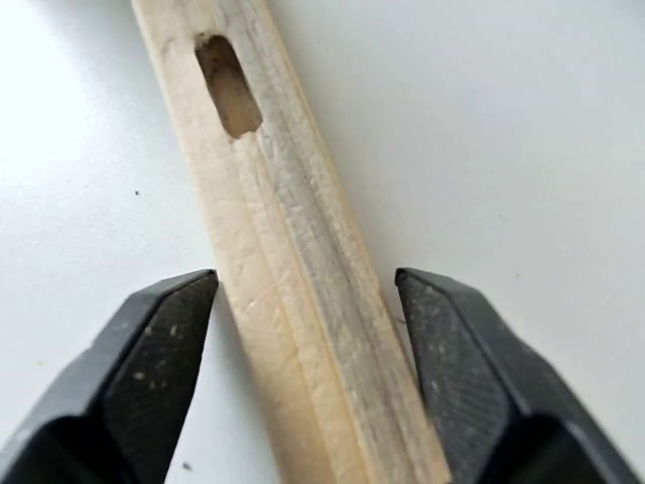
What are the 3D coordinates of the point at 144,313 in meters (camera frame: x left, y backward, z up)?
(0.035, -0.065, -0.011)

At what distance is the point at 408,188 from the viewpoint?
0.365ft

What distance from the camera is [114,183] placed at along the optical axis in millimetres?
110

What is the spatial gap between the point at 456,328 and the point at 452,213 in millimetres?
59

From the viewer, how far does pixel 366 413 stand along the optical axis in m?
0.078

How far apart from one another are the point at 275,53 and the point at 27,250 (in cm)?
10.6

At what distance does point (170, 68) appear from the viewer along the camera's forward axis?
0.310 ft

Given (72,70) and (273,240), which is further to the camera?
(72,70)

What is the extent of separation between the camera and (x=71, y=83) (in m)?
0.116

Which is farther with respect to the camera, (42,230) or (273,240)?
(42,230)

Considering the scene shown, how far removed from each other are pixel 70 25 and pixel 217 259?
0.123m

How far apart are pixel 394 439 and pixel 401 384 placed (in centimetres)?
1.4

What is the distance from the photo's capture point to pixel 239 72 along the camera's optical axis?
0.092m

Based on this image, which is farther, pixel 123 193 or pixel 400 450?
pixel 123 193

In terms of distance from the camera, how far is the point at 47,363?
0.099 meters

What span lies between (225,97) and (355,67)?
0.186ft

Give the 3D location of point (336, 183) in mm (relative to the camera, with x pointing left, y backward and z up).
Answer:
(-7, -92, 23)

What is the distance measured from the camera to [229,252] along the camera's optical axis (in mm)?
85

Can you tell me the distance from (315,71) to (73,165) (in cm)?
9.6

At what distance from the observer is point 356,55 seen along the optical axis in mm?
120

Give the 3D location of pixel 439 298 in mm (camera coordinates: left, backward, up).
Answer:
(-29, -71, -9)
